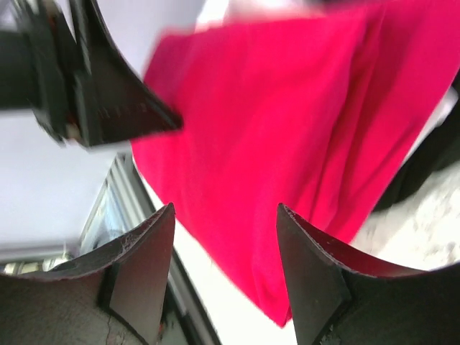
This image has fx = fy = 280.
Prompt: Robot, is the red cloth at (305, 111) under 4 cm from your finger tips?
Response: Nope

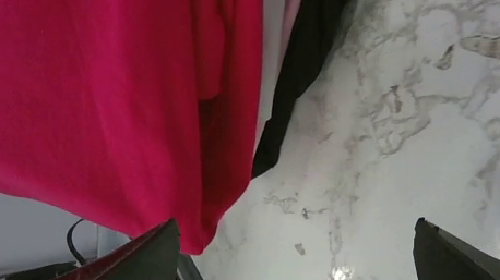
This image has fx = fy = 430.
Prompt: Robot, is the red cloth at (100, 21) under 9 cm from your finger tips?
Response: Nope

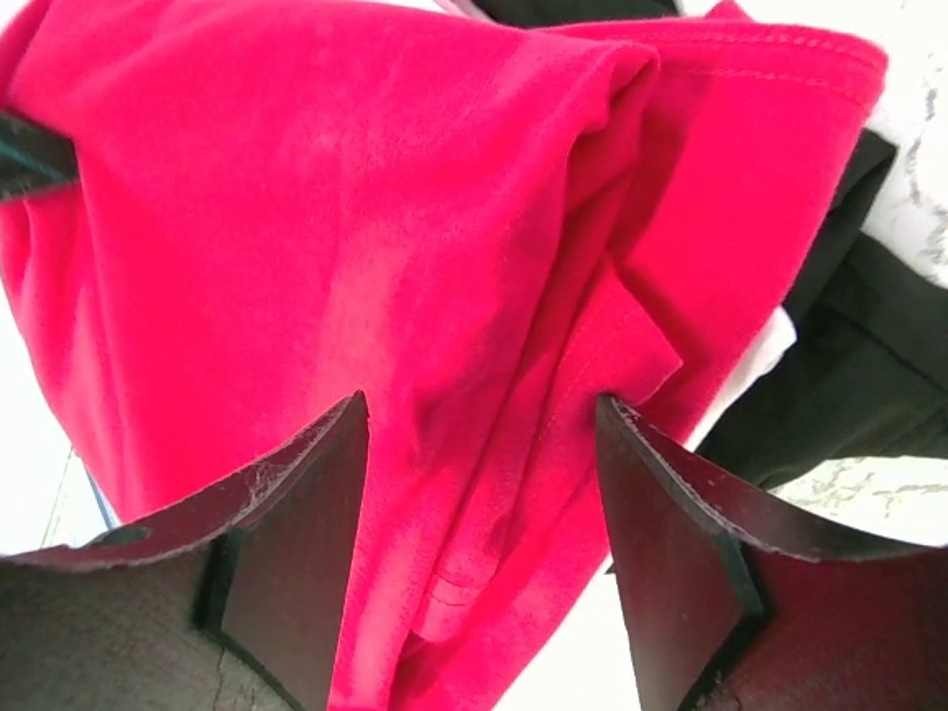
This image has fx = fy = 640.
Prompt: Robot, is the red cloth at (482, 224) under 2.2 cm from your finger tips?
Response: Nope

